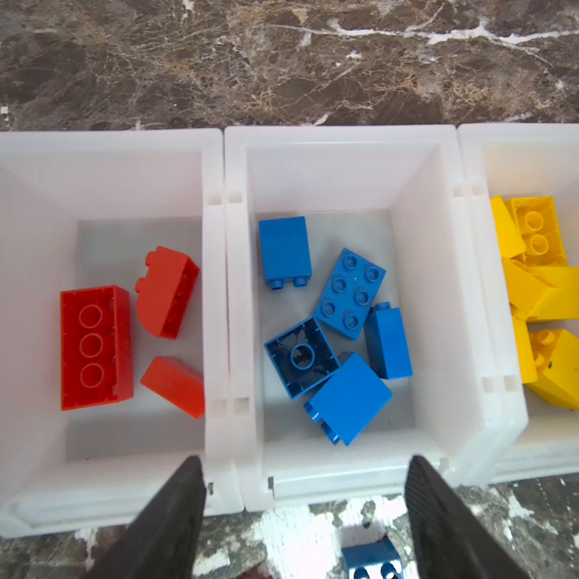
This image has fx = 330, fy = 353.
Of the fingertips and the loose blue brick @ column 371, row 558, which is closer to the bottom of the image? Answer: The loose blue brick @ column 371, row 558 is closer to the bottom edge than the fingertips.
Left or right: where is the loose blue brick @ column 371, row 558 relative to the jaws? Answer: Going by the photo, right.
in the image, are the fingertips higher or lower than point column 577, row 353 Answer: In the image, the fingertips appear lower than point column 577, row 353.
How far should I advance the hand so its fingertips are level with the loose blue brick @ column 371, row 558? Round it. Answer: Around 4 centimeters to go.
